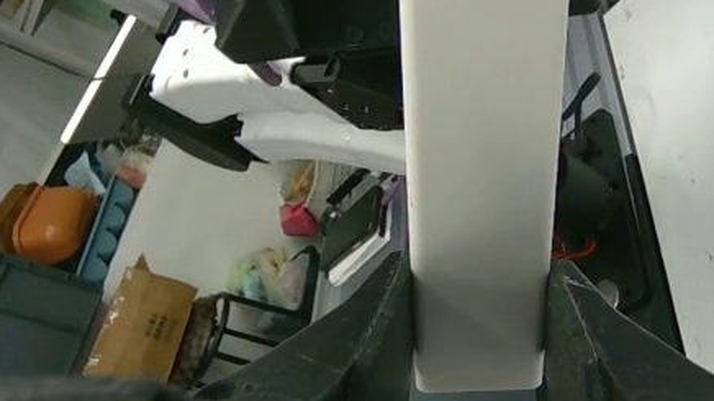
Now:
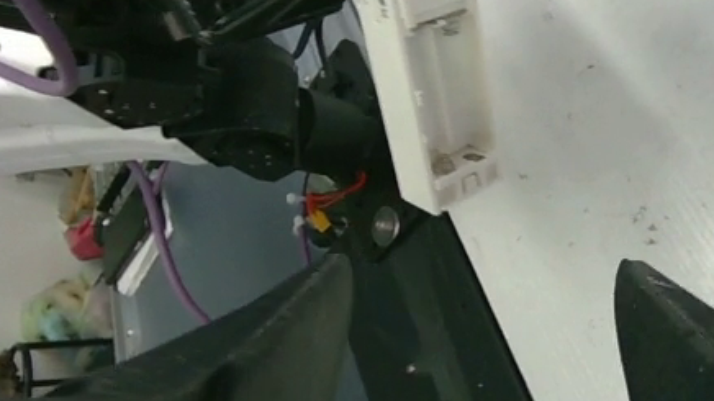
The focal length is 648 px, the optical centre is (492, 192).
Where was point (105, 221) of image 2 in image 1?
[332, 214]
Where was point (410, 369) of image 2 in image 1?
out of view
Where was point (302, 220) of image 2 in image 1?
hidden
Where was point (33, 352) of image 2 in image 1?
[231, 303]
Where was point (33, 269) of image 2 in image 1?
[249, 231]
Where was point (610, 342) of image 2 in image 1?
out of view
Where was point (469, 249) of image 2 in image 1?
[688, 349]
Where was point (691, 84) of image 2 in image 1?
out of view
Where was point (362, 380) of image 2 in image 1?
out of view
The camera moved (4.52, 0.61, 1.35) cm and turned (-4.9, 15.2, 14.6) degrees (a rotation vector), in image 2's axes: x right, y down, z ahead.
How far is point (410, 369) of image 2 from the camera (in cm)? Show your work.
Same point in image 1: out of view, so can't triangulate
Depth ≈ 44.6 cm
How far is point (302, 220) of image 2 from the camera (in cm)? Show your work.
Same point in image 1: hidden, so can't triangulate
Depth ≈ 56.5 cm
